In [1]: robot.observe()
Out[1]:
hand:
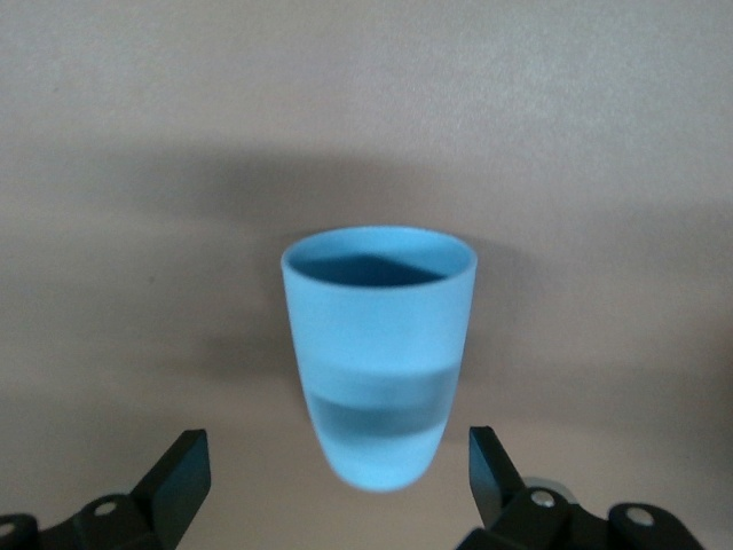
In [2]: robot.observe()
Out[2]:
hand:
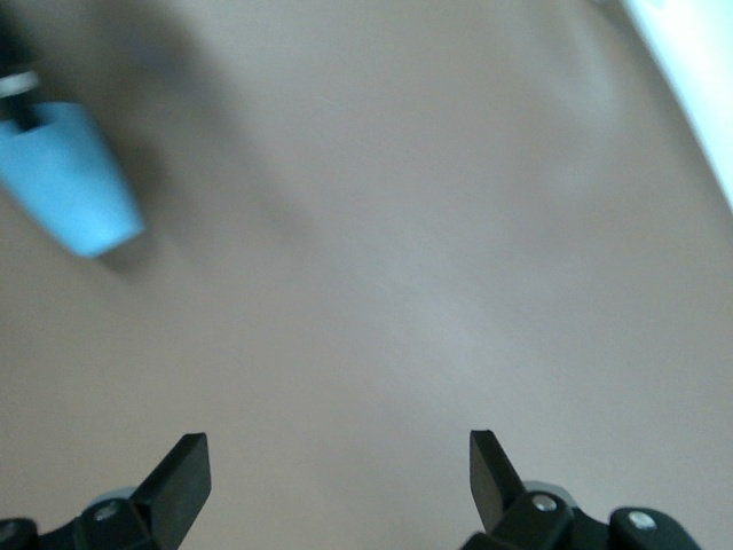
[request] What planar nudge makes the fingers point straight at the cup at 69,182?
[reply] Shift it 216 mm left and 111 mm up.
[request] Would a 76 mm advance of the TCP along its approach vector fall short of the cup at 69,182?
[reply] yes
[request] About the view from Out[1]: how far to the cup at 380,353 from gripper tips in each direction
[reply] The cup at 380,353 is 15 mm right, 29 mm up and 13 mm forward.
